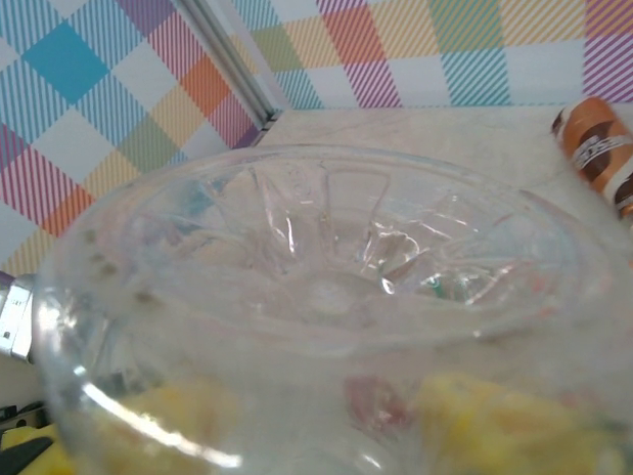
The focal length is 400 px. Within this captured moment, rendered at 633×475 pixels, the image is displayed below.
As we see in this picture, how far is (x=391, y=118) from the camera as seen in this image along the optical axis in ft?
2.154

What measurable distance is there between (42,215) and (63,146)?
0.366ft

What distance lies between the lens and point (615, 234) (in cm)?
38.6

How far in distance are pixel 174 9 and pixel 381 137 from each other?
44.1 cm

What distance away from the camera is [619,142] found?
37.9 centimetres

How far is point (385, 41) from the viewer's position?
59.6 centimetres

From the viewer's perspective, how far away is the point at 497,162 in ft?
1.653

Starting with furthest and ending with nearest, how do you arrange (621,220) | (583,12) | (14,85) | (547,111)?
(14,85), (547,111), (583,12), (621,220)

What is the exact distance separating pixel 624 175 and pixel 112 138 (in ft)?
2.316

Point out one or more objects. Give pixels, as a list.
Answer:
- clear plastic bottle (328, 289)

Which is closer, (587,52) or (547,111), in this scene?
(587,52)

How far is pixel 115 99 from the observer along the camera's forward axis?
26.10 inches

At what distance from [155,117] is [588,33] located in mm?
655

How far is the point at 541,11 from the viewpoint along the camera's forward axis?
17.97 inches

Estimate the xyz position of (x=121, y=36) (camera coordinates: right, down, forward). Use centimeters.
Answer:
(-32.1, -33.0, 65.2)

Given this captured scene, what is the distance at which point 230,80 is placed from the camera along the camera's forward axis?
2.715 feet

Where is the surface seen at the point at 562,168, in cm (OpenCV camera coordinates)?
(28.1, -7.9, 45.7)

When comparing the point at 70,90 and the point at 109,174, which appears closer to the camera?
the point at 70,90
